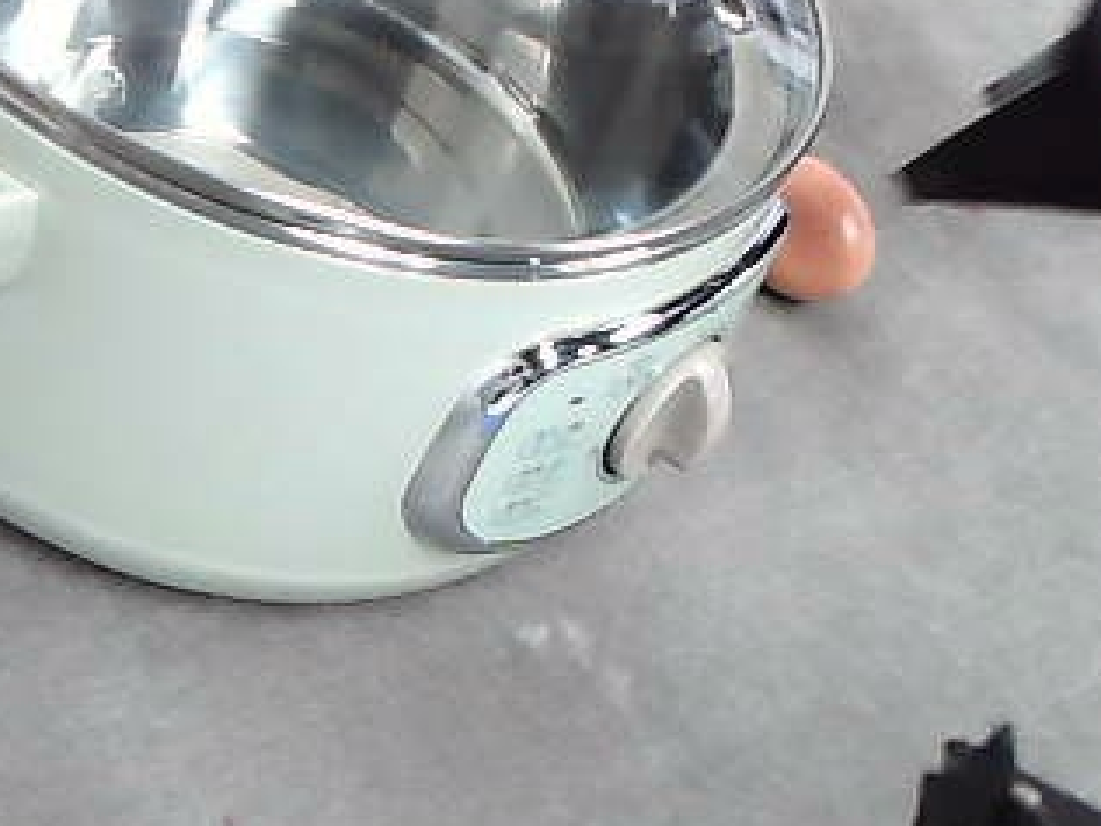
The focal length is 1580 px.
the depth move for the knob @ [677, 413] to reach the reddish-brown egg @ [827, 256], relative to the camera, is farther
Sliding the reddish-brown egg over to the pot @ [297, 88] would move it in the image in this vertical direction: up.
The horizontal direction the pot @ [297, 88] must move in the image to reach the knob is right.
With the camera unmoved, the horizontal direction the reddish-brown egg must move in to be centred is left.
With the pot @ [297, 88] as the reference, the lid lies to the right in the picture.
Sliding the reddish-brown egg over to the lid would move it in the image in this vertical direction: up.
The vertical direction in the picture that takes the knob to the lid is up.
